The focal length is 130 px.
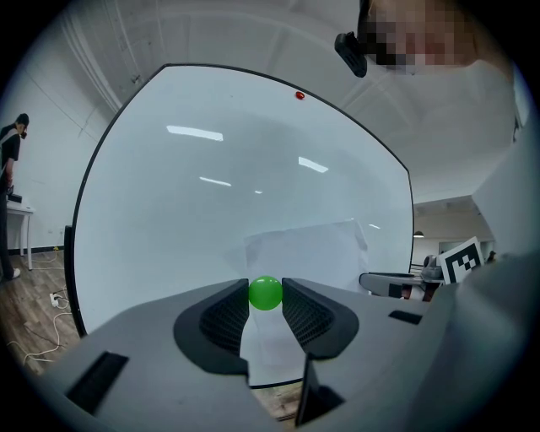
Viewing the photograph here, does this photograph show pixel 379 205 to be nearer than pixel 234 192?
No

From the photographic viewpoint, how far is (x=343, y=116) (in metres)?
0.333

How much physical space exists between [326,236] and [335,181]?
0.137m

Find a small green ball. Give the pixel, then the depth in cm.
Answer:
(265, 292), 10.2 cm

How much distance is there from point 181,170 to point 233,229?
0.145m

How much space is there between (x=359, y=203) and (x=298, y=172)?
0.199 metres

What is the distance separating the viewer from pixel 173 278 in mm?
178

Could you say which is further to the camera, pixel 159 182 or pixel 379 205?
pixel 379 205

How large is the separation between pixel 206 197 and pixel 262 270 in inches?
6.44

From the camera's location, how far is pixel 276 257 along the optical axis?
22.7 cm

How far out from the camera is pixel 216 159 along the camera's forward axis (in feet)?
0.709

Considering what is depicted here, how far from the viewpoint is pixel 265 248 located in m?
0.224

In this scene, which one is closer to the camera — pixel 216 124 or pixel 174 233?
pixel 174 233

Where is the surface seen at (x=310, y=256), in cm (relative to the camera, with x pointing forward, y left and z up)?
(24.6, -8.4, -8.1)

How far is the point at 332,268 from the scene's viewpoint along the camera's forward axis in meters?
0.257

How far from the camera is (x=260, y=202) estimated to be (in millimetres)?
231

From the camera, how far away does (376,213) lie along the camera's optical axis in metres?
0.330

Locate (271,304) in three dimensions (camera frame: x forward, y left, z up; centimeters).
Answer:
(10.1, -0.2, -7.9)
